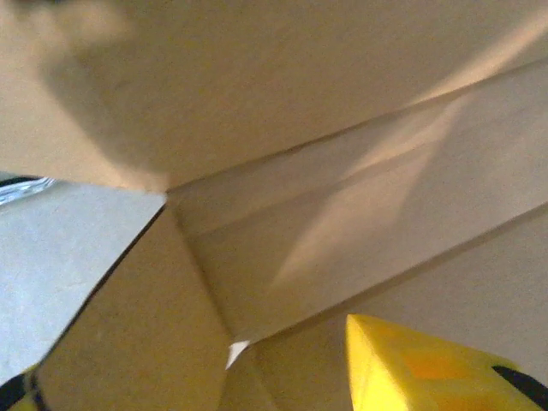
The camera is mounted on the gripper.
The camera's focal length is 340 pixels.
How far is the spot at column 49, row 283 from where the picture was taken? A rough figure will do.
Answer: Roughly 16 cm
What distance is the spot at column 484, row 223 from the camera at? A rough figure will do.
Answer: Roughly 14 cm
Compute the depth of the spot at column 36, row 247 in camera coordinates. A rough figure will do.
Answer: Roughly 16 cm
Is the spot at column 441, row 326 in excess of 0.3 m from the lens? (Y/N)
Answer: N
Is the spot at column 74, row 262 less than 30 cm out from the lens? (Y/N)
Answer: Y
